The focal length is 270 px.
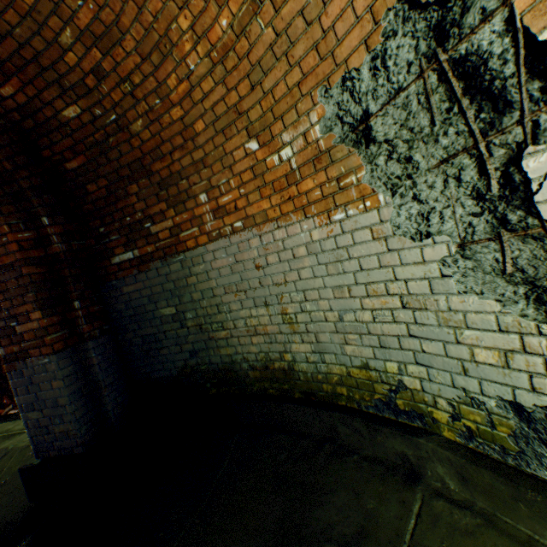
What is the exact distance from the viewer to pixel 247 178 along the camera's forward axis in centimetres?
234

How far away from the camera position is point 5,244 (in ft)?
8.89

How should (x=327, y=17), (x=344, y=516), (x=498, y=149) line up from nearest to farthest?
(x=498, y=149) → (x=327, y=17) → (x=344, y=516)

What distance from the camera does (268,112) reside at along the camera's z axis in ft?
6.60

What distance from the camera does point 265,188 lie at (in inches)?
89.0

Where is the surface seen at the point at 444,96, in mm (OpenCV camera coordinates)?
(755, -785, 1211)

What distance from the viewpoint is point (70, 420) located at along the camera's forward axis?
9.41 feet

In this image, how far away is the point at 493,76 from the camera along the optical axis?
1058mm

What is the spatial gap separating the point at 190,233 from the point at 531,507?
9.85ft

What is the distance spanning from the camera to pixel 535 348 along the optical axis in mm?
1193

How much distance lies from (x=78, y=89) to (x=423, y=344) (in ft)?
11.6

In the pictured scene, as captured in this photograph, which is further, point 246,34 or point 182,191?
point 182,191

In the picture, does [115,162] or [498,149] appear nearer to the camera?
[498,149]

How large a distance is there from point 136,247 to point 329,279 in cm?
230

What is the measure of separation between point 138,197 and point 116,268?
0.94m

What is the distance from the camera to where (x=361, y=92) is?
1.51 m

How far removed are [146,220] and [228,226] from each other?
106 centimetres

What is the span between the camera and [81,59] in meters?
2.33

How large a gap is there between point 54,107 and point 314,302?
3.10 metres

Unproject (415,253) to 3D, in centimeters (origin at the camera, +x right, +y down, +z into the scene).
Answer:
(80, -11, 154)

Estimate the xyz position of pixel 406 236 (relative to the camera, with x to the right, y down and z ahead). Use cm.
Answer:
(76, -21, 156)

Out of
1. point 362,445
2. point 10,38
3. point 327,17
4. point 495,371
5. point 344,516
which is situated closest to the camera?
point 495,371
